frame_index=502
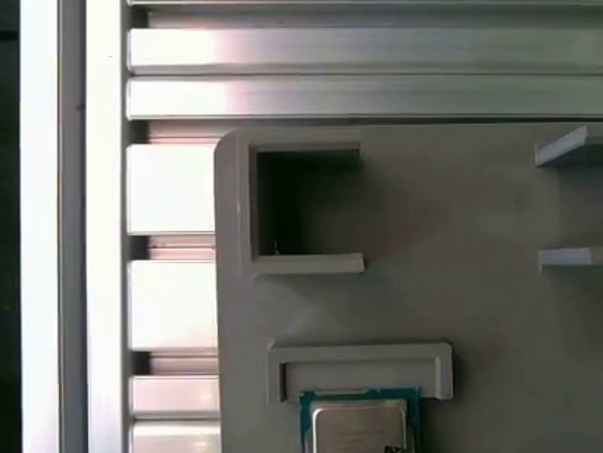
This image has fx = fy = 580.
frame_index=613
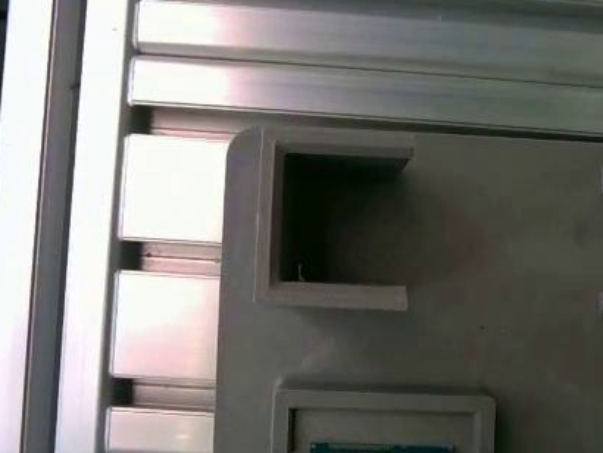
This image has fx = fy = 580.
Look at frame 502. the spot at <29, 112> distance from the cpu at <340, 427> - 15 cm
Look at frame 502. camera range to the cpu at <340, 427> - 18 cm
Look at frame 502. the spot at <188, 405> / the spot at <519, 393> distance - 11 cm
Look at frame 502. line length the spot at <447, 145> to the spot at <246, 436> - 12 cm
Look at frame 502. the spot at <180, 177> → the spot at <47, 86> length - 6 cm
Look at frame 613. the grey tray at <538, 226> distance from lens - 16 cm
